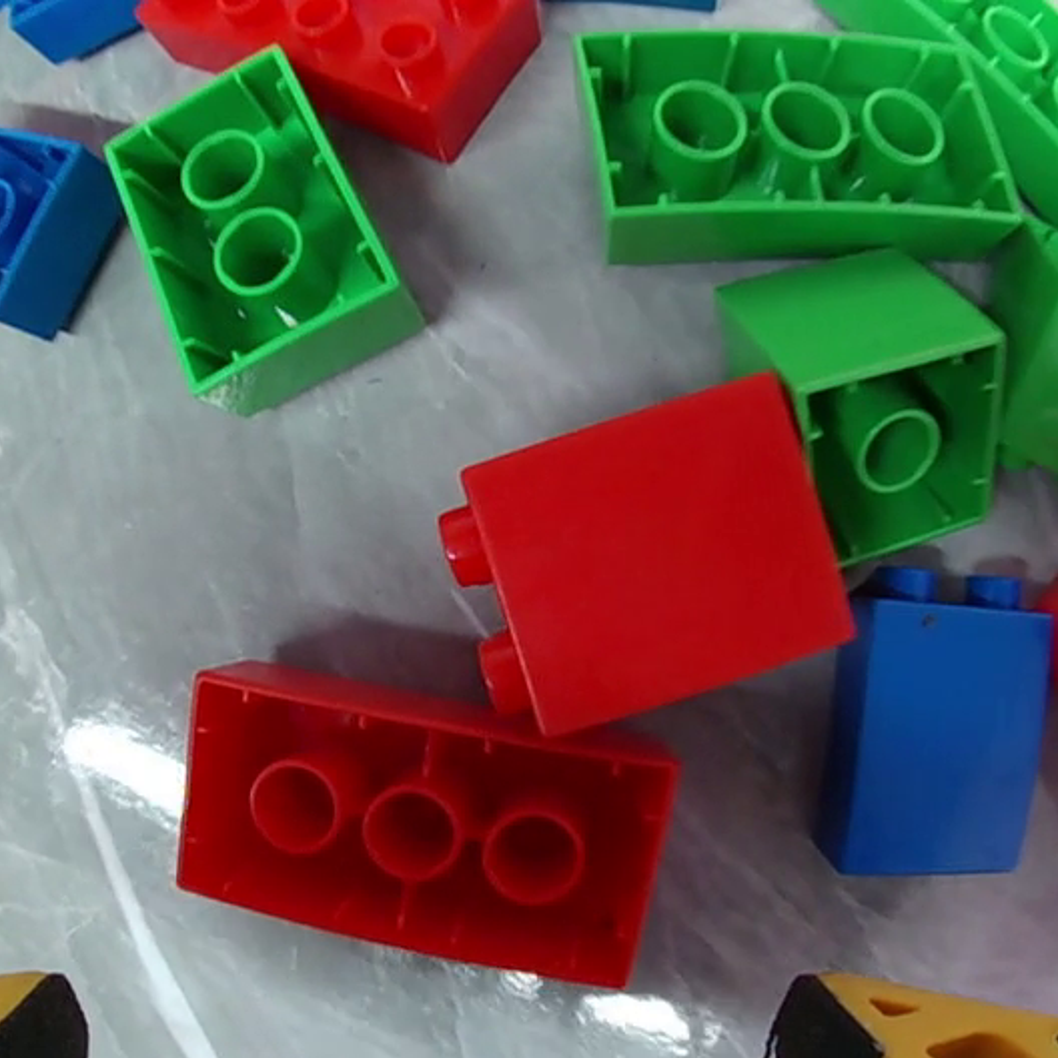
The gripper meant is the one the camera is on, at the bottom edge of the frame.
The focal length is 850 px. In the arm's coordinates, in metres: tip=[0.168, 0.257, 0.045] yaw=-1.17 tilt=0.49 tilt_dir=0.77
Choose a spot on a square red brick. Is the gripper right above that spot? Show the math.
Square red brick: at (662, 552)
Spot straight below the gripper: (458, 986)
Offset right in the picture ≈ 0.024 m
Offset up in the picture ≈ 0.056 m
Picture right, in the arm's axes = (cos(yaw), sin(yaw)) = (cos(-1.17), sin(-1.17)) = (0.390, -0.921)
Picture up, in the arm's axes = (-sin(yaw), cos(yaw)) = (0.921, 0.390)
Move = offset right × picture right + offset up × picture up = 0.024 × (0.390, -0.921) + 0.056 × (0.921, 0.390) = (0.061, 0.000) m
New position = tip + move = (0.168, 0.257) + (0.061, 0.000) = (0.229, 0.257) m
Length of the move = √(0.061² + 0.000²) = 0.061 m
Lined up (within 0.02 m)? 0.061 ≥ 0.02, so no
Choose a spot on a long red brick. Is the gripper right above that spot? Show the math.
Long red brick: at (423, 822)
Spot straight below the gripper: (458, 986)
Offset right in the picture ≈ -0.005 m
Offset up in the picture ≈ 0.021 m
Picture right, in the arm's axes = (cos(yaw), sin(yaw)) = (cos(-1.17), sin(-1.17)) = (0.390, -0.921)
Picture up, in the arm's axes = (-sin(yaw), cos(yaw)) = (0.921, 0.390)
Move = offset right × picture right + offset up × picture up = -0.005 × (0.390, -0.921) + 0.021 × (0.921, 0.390) = (0.017, 0.013) m
New position = tip + move = (0.168, 0.257) + (0.017, 0.013) = (0.185, 0.270) m
Length of the move = √(0.017² + 0.013²) = 0.021 m
Lined up (within 0.02 m)? 0.021 ≥ 0.02, so no
